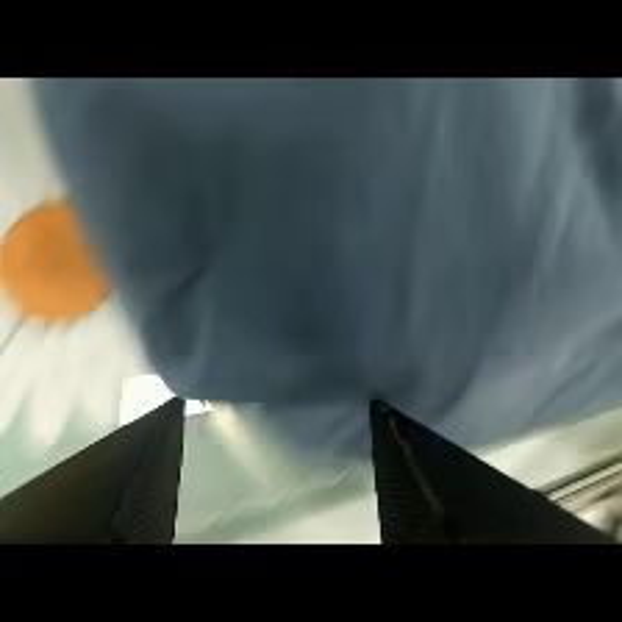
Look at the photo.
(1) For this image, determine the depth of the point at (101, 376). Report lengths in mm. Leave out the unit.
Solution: 223
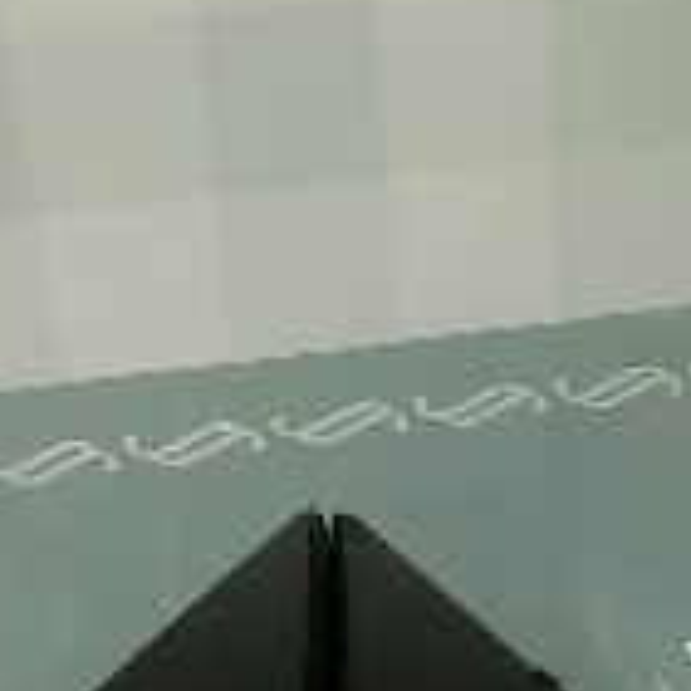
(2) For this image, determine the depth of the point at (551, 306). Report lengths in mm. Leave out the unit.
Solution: 285
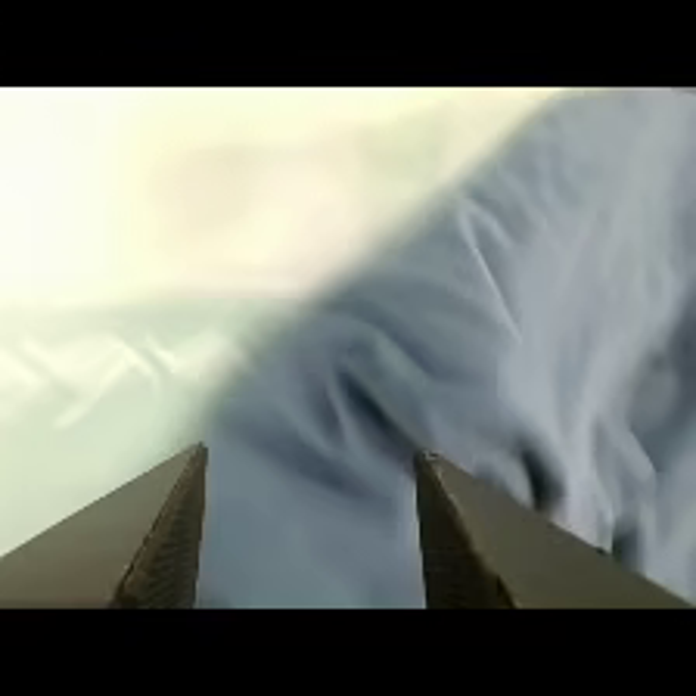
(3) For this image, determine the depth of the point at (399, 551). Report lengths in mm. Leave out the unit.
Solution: 296
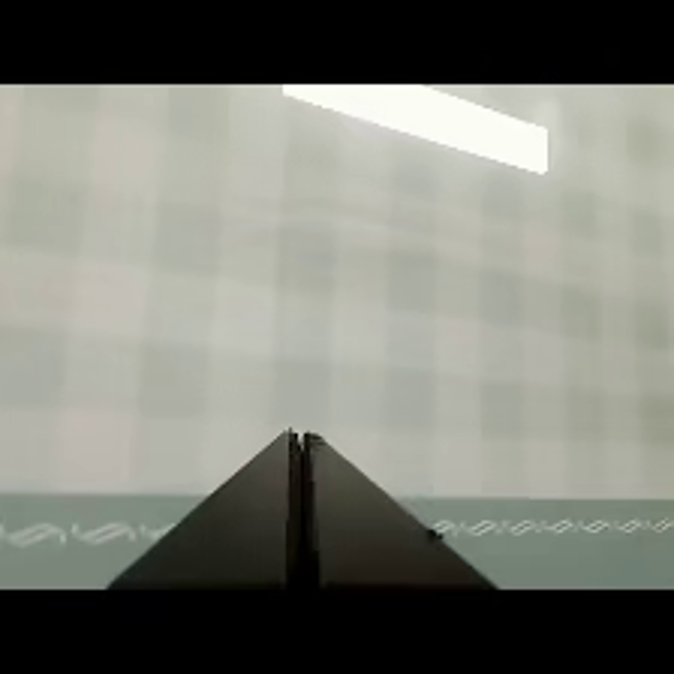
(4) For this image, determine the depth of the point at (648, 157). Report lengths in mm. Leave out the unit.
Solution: 594
